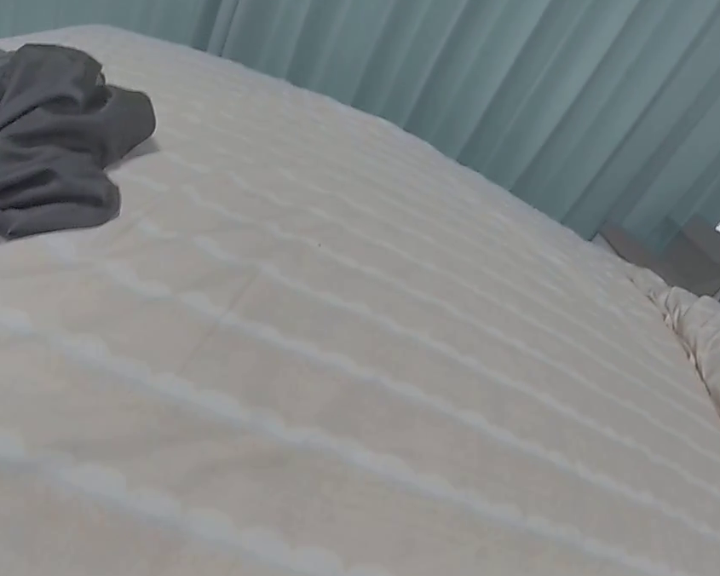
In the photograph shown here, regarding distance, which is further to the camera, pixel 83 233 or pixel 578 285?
pixel 578 285

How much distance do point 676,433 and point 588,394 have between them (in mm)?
175

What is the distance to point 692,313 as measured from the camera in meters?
0.836

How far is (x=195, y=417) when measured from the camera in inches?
9.21

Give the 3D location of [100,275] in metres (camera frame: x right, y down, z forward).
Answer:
(-0.184, -0.018, 0.299)

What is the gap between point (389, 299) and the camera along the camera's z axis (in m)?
0.422

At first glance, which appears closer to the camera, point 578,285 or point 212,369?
point 212,369

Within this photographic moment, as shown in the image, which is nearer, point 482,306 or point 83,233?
point 83,233

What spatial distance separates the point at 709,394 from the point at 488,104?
1029 mm

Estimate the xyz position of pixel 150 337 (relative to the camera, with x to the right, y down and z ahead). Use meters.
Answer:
(-0.134, 0.026, 0.271)

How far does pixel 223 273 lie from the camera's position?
35.6 centimetres

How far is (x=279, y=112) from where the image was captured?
2.752ft

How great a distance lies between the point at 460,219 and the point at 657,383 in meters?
0.406

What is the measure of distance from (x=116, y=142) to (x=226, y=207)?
0.131 meters

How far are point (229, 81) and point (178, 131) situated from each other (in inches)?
16.25

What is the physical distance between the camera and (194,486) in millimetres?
197

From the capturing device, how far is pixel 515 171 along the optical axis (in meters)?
1.417

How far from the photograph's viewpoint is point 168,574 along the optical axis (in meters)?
0.156

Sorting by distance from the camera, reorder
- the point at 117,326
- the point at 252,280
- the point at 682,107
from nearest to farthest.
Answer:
1. the point at 117,326
2. the point at 252,280
3. the point at 682,107

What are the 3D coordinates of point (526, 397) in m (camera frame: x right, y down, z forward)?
(0.154, 0.096, 0.383)

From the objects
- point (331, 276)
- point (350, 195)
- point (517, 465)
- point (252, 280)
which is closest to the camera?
point (517, 465)

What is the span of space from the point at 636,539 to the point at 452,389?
0.206 metres

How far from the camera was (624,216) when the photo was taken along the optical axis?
1484 millimetres
